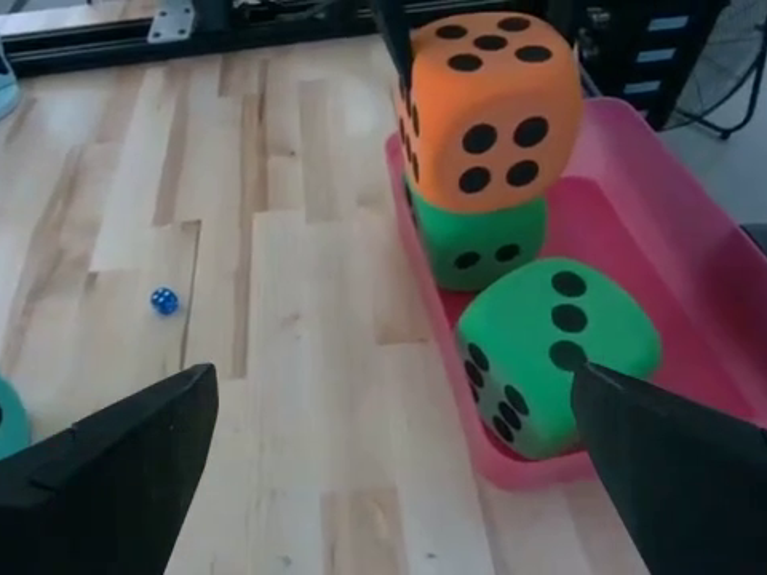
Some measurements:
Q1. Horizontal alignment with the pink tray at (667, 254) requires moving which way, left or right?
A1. To reach the pink tray at (667, 254), the hand has to go right.

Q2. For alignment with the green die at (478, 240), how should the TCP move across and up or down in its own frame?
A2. The sideways and vertical offset from the gripper's axis to the green die at (478, 240) is 6.8 centimetres to the right and 2.4 centimetres down.

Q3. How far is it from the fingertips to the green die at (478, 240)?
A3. From the end effector fingertips to the green die at (478, 240) it is 22.9 centimetres.

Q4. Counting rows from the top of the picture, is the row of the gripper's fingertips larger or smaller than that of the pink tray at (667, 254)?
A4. The row number is larger for the gripper's fingertips.

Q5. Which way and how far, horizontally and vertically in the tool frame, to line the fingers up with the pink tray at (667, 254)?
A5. To center the pink tray at (667, 254) on the tool axis, the gripper moves 21.0 centimetres to the right and 4.3 centimetres down.

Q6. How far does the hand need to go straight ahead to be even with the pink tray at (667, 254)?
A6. Measured along the approach axis, the fingertips are short of the pink tray at (667, 254) by 25.2 centimetres.

